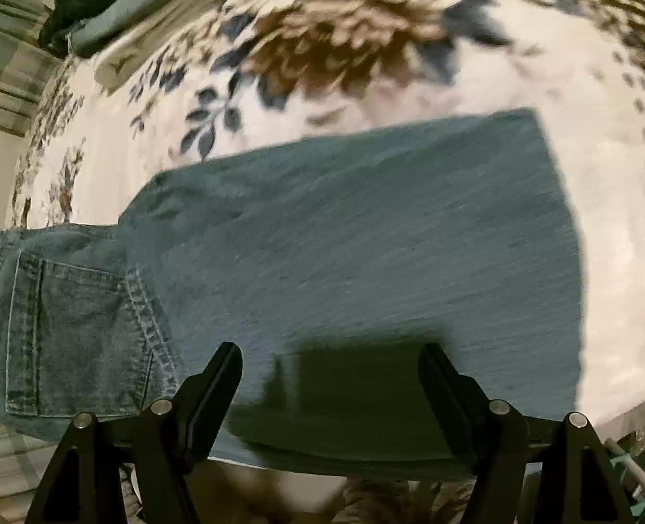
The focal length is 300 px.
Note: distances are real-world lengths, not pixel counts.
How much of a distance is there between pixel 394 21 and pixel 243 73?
13.0 centimetres

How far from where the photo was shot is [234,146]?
0.205m

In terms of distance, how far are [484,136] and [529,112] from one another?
37 mm

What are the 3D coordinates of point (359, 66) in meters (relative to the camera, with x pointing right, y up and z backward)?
(0.024, 0.133, -0.167)

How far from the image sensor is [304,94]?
18.3cm

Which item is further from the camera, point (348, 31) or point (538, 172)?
point (348, 31)

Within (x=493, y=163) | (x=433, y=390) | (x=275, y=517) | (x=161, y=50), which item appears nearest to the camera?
(x=433, y=390)

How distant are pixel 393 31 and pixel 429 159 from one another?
10.7cm

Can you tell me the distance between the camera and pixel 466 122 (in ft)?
0.461

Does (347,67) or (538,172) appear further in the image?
(347,67)

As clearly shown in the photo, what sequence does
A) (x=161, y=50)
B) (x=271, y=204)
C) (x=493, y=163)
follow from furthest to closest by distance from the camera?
(x=161, y=50) > (x=271, y=204) > (x=493, y=163)

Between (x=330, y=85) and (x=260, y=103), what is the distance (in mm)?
57

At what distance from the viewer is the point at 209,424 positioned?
0.253ft

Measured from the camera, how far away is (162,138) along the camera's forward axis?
244mm

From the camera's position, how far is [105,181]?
0.956 feet

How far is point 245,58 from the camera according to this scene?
208 mm

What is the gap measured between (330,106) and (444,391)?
17.5cm

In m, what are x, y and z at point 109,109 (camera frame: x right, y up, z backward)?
(-0.335, 0.241, -0.327)

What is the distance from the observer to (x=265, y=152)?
18.8 centimetres

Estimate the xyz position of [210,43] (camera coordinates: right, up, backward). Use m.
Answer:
(-0.121, 0.232, -0.232)

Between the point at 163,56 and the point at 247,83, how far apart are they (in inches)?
7.99

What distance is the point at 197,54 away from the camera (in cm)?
23.8

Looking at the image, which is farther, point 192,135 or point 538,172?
point 192,135
